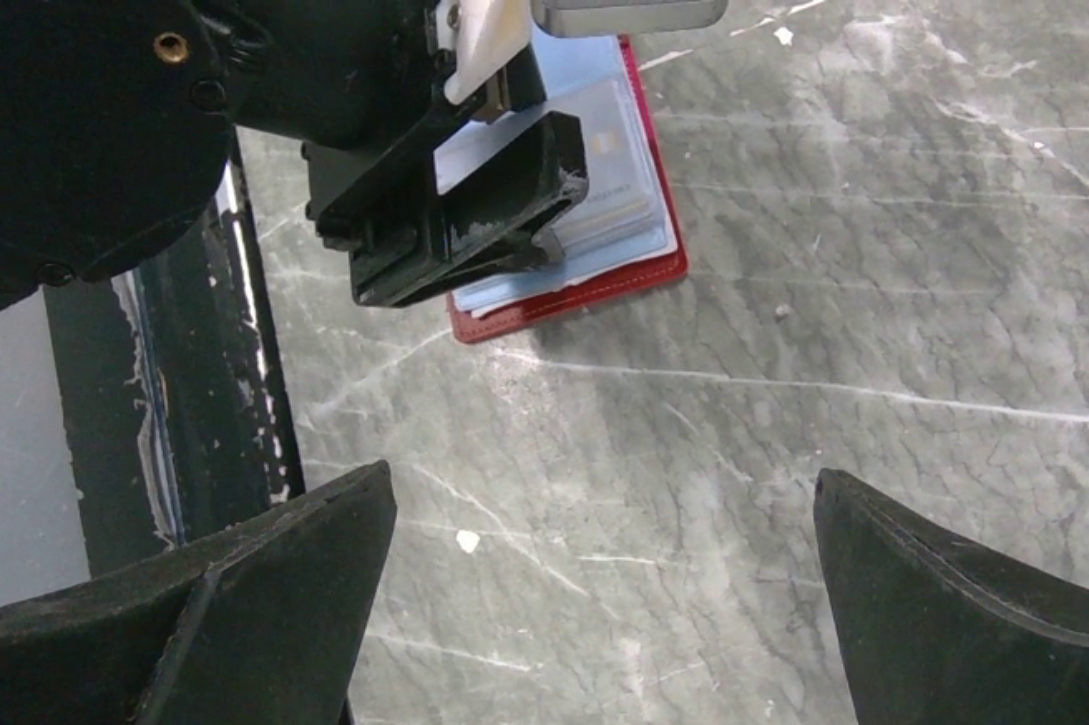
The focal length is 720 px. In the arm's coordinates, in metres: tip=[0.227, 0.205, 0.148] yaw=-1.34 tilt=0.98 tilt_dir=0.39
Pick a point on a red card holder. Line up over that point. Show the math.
Red card holder: pixel (651, 272)
Going straight down, the gripper lands at: (699, 473)
Gap right in the image ≈ -0.016 m
Gap up in the image ≈ 0.079 m
Image right, in the arm's axes = (cos(yaw), sin(yaw)) = (cos(-1.34), sin(-1.34)) = (0.229, -0.973)
Image up, in the arm's axes = (-sin(yaw), cos(yaw)) = (0.973, 0.229)
Move = gap right * image right + gap up * image up = -0.016 * (0.229, -0.973) + 0.079 * (0.973, 0.229) = (0.073, 0.034) m
New position = tip + move = (0.227, 0.205) + (0.073, 0.034) = (0.300, 0.239) m
Length of the move = sqrt(0.073^2 + 0.034^2) = 0.081 m
Lined up before the move (within 0.02 m)? 0.081 >= 0.02, so no
